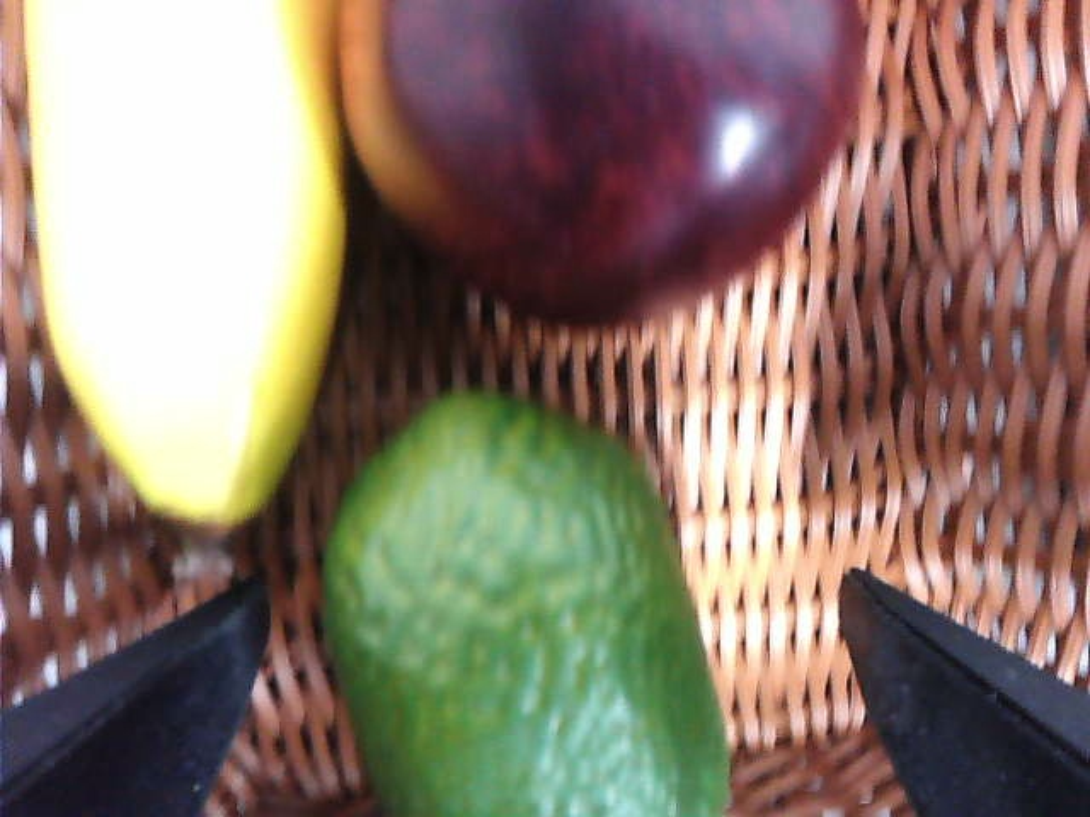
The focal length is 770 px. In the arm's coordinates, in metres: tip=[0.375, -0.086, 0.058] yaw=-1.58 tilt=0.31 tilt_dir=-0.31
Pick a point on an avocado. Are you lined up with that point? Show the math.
Avocado: pixel (520, 622)
Where the gripper would land: (563, 594)
Gap right in the picture ≈ -0.008 m
Gap up in the picture ≈ 0.005 m, after correcting for the viewing angle (in raw pixels, the point is below the landing spot)
Picture right, in the arm's axes = (cos(yaw), sin(yaw)) = (cos(-1.58), sin(-1.58)) = (-0.009, -1.000)
Picture up, in the arm's axes = (-sin(yaw), cos(yaw)) = (1.000, -0.009)
Move = gap right × picture right + gap up × picture up = -0.008 × (-0.009, -1.000) + 0.005 × (1.000, -0.009) = (0.005, 0.008) m
Goal = tip + move = (0.375, -0.086) + (0.005, 0.008) = (0.380, -0.078) m
Length of the move = √(0.005² + 0.008²) = 0.009 m
Lined up (within 0.02 m)? 0.009 < 0.02, so yes
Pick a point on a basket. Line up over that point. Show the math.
Basket: pixel (886, 426)
Where the gripper would land: (563, 594)
Gap right in the picture ≈ 0.066 m
Gap up in the picture ≈ 0.024 m
Picture right, in the arm's axes = (cos(yaw), sin(yaw)) = (cos(-1.58), sin(-1.58)) = (-0.009, -1.000)
Picture up, in the arm's axes = (-sin(yaw), cos(yaw)) = (1.000, -0.009)
Move = gap right × picture right + gap up × picture up = 0.066 × (-0.009, -1.000) + 0.024 × (1.000, -0.009) = (0.023, -0.066) m
Goal = tip + move = (0.375, -0.086) + (0.023, -0.066) = (0.398, -0.152) m
Length of the move = √(0.023² + (-0.066)²) = 0.070 m
Lined up to begin with (within 0.02 m)? 0.070 ≥ 0.02, so no
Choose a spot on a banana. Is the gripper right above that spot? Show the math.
Banana: pixel (179, 239)
Where the gripper would land: (563, 594)
Gap right in the picture ≈ -0.050 m
Gap up in the picture ≈ 0.054 m
Picture right, in the arm's axes = (cos(yaw), sin(yaw)) = (cos(-1.58), sin(-1.58)) = (-0.009, -1.000)
Picture up, in the arm's axes = (-sin(yaw), cos(yaw)) = (1.000, -0.009)
Move = gap right × picture right + gap up × picture up = -0.050 × (-0.009, -1.000) + 0.054 × (1.000, -0.009) = (0.054, 0.050) m
Goal = tip + move = (0.375, -0.086) + (0.054, 0.050) = (0.429, -0.036) m
Length of the move = √(0.054² + 0.050²) = 0.074 m
Lined up (within 0.02 m)? 0.074 ≥ 0.02, so no
